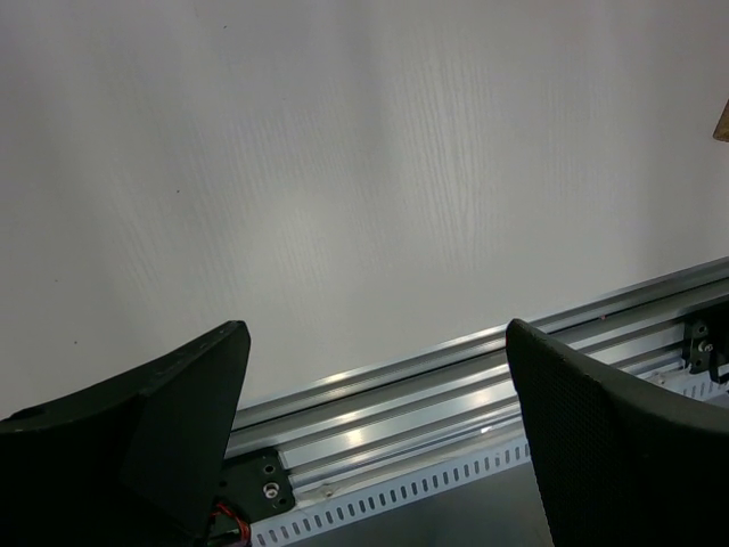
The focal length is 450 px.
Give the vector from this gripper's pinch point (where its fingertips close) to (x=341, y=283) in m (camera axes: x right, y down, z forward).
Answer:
(-0.024, -0.012, 0.196)

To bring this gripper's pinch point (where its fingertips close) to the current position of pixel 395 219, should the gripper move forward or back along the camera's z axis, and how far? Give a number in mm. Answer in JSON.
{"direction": "forward", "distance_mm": 187}

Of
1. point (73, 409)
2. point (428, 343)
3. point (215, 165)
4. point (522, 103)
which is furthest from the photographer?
point (428, 343)

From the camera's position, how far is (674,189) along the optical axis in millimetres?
380

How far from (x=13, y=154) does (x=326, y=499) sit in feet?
1.210

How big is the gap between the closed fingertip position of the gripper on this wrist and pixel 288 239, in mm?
190

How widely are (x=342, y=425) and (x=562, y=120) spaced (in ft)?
1.019

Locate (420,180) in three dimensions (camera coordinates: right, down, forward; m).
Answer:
(0.037, -0.069, 0.329)

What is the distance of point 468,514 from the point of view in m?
0.474

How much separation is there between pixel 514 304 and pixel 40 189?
0.361m

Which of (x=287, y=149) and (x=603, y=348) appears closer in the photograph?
(x=287, y=149)

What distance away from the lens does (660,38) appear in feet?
1.075

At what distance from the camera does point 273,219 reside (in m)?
0.316

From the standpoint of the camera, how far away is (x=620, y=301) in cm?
41.5

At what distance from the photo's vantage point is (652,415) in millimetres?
72

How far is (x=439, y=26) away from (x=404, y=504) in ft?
1.395

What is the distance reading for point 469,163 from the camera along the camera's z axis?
33.2cm

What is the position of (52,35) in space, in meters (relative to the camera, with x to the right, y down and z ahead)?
(-0.182, -0.136, 0.252)

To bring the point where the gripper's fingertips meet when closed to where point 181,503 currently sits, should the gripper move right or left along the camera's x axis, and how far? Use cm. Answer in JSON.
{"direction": "left", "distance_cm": 4.4}

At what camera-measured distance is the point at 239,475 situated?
0.379 metres

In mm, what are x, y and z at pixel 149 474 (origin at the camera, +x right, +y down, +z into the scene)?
(-43, 39, 87)

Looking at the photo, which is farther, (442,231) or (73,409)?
(442,231)

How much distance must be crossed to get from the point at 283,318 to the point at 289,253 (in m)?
0.053

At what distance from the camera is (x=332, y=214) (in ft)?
1.063

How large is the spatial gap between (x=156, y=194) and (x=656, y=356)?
47.8cm

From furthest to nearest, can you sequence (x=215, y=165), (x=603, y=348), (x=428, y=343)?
(x=603, y=348)
(x=428, y=343)
(x=215, y=165)

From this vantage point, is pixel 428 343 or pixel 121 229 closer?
pixel 121 229
